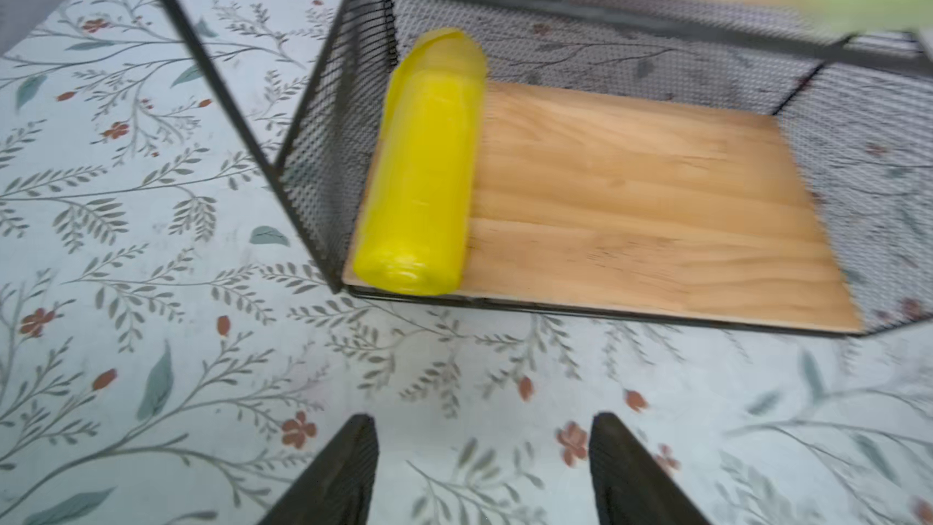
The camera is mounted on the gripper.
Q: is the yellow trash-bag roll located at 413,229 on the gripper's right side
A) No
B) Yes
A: A
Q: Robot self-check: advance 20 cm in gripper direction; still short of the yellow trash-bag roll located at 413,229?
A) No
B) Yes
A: A
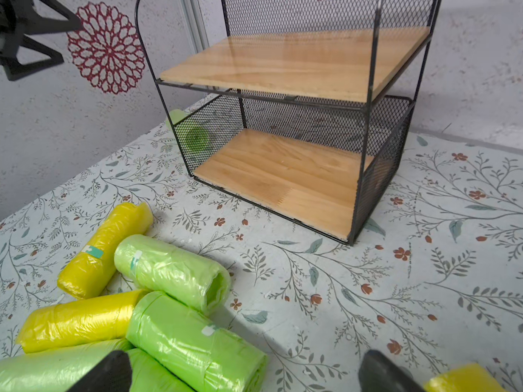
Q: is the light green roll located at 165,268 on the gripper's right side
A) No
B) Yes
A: A
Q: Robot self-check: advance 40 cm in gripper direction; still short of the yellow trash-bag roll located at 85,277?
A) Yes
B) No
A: B
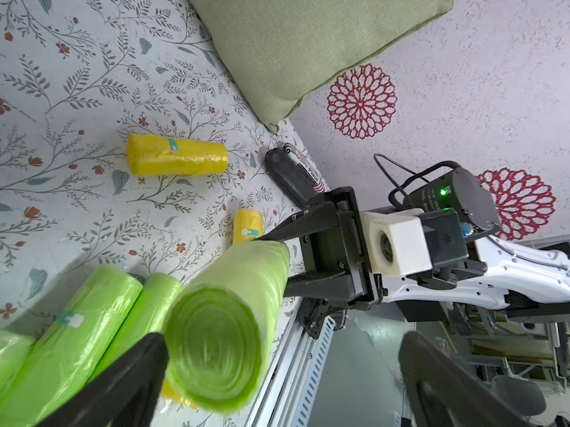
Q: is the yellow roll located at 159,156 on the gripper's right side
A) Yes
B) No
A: B
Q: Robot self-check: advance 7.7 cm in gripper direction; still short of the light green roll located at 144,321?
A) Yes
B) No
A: A
